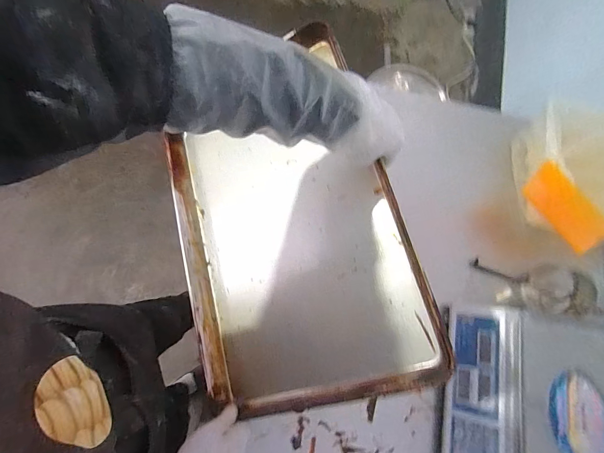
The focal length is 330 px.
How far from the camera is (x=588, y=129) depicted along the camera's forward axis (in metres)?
0.849

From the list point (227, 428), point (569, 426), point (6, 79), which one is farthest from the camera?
point (569, 426)

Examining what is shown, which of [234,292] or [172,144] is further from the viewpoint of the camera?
[172,144]

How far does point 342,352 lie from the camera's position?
0.523m

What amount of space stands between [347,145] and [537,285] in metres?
0.550

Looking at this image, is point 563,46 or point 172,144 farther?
point 563,46

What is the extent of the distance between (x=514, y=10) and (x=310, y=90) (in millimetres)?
1919

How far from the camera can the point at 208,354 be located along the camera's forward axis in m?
0.591

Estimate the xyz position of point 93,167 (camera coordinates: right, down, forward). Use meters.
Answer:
(-0.976, -0.278, 1.560)

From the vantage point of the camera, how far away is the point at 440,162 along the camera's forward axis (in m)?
1.002

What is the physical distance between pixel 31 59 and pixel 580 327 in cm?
83.7

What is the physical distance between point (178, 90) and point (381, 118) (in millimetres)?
248

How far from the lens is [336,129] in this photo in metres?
0.408

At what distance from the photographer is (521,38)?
1687mm

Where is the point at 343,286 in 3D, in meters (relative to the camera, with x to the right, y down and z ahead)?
(0.067, 0.097, 0.539)

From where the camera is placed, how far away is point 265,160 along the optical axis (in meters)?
0.635

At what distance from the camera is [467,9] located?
1967 millimetres

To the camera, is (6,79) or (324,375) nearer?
(6,79)

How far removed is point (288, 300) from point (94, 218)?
1394 millimetres

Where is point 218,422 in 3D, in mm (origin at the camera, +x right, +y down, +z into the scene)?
(-128, 299, 512)

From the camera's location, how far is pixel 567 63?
154.5cm

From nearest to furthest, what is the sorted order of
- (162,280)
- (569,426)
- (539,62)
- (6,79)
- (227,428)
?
1. (6,79)
2. (227,428)
3. (569,426)
4. (162,280)
5. (539,62)

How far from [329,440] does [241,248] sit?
0.400m
